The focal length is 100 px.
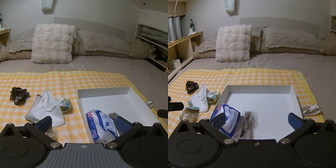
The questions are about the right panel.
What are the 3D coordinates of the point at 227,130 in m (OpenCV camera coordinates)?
(-0.078, 0.141, 0.264)

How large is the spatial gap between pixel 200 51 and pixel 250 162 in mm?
1131

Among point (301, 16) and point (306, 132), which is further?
point (301, 16)

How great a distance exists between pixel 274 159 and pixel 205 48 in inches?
44.01

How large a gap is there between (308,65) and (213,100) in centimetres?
73.9

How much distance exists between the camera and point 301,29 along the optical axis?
3.505 feet

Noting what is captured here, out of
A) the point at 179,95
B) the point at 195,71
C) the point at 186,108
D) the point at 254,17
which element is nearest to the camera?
the point at 186,108

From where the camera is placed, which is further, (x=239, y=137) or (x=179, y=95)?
(x=179, y=95)

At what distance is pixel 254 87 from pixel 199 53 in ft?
2.802

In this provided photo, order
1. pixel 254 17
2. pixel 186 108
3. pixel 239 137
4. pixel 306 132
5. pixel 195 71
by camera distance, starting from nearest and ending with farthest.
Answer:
pixel 306 132 → pixel 239 137 → pixel 186 108 → pixel 195 71 → pixel 254 17

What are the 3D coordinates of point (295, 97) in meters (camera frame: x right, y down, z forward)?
(0.177, 0.053, 0.365)

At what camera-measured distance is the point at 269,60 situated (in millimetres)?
807

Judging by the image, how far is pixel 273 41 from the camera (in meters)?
0.891

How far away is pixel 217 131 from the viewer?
0.213ft

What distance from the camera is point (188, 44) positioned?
2.965 feet

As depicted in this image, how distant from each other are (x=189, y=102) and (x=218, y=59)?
555 mm

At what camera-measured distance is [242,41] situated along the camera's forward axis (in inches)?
30.69

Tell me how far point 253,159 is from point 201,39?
151.5 cm

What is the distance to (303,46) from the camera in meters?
0.870

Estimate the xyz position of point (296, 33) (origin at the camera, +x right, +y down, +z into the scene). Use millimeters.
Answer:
(505, -606, 927)

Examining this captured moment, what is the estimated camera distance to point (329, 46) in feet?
2.748

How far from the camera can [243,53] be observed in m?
0.805

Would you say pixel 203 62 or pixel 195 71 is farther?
pixel 203 62
